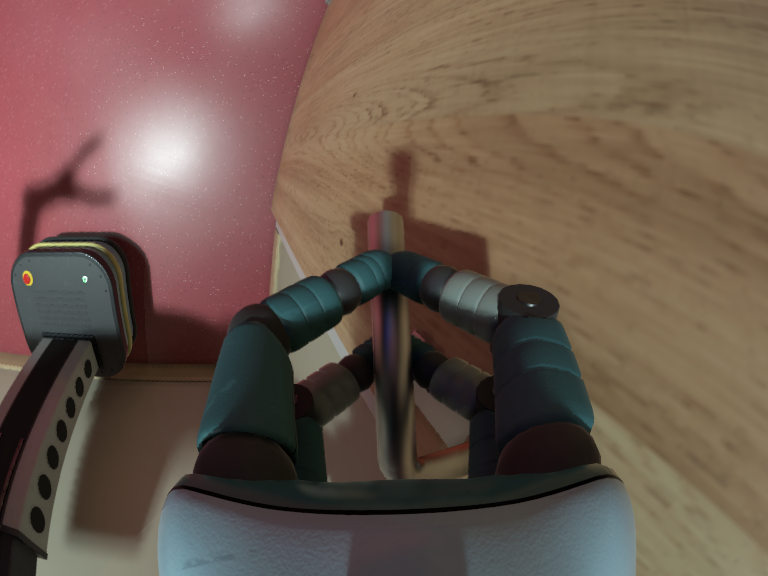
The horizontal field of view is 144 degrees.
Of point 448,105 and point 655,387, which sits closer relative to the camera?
point 655,387

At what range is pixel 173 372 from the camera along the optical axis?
982mm

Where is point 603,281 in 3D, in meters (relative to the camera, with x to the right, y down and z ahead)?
(0.084, -0.002, 0.096)

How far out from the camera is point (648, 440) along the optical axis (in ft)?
0.229

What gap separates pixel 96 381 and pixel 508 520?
55.30 inches

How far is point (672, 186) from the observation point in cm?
6.9

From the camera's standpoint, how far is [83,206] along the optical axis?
2.136 ft

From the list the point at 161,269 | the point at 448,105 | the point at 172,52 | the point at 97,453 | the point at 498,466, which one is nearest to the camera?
the point at 498,466

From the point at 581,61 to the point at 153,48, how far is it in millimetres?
1157

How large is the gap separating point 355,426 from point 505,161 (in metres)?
0.365

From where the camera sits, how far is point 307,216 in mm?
490

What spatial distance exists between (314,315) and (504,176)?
0.392 ft

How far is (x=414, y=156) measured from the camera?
0.713ft

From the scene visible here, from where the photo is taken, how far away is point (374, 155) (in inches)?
11.00

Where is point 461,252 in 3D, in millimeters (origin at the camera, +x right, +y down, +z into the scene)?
(44, -20, 169)

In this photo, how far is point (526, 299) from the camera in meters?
0.074

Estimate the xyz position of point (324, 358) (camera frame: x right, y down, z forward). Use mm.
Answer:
(-101, 120, 503)

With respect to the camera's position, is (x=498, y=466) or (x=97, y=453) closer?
(x=498, y=466)

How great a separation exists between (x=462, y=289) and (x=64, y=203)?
1269 millimetres

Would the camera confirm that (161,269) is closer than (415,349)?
No

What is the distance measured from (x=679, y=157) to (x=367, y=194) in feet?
0.841

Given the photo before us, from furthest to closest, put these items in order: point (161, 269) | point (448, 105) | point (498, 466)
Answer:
point (161, 269) → point (448, 105) → point (498, 466)

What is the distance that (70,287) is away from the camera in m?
0.547
